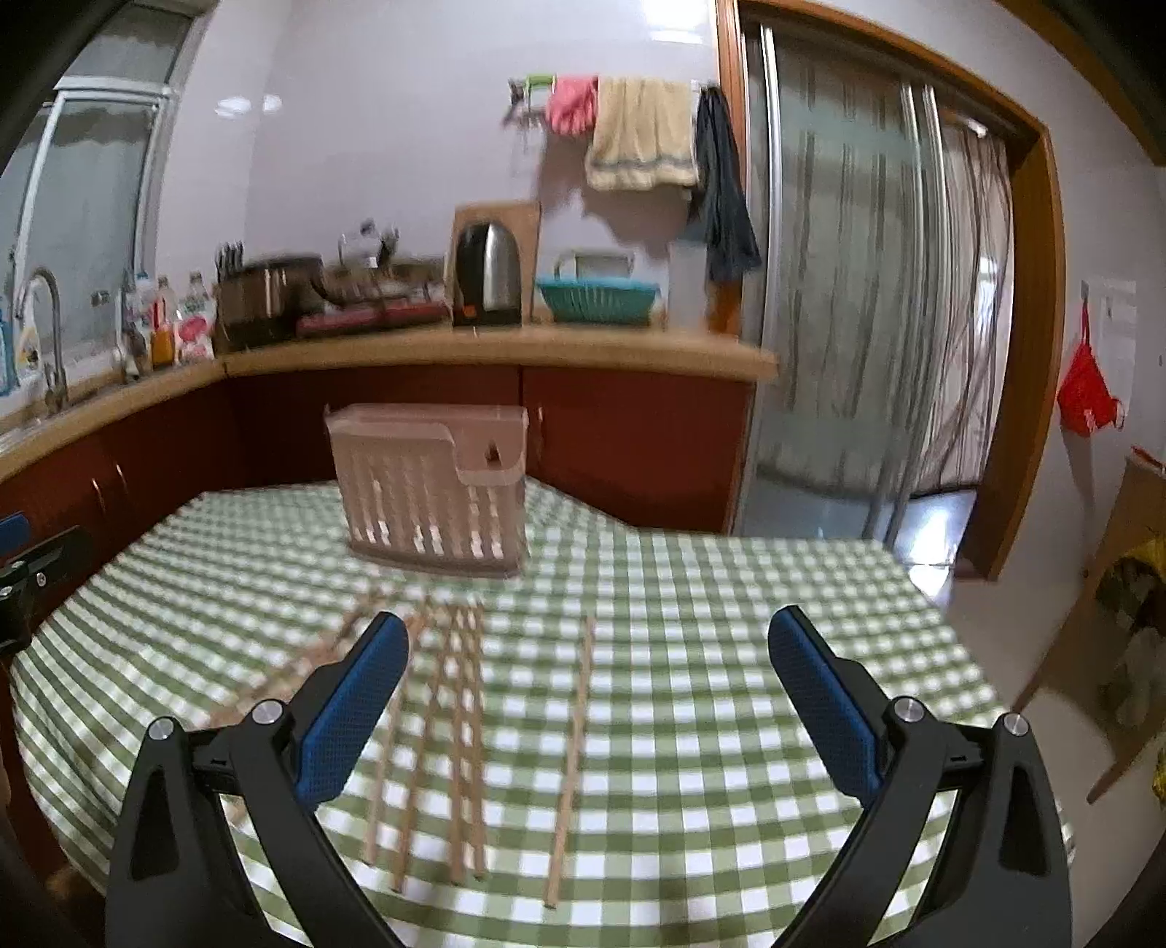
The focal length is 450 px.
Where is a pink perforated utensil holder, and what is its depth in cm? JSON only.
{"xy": [431, 478], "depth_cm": 36.5}
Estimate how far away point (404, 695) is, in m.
0.272
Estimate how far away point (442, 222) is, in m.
1.100
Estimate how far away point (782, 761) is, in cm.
22.9
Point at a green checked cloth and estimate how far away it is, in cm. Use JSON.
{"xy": [710, 814], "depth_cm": 20.0}
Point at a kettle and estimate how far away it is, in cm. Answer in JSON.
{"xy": [487, 271], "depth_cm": 78.7}
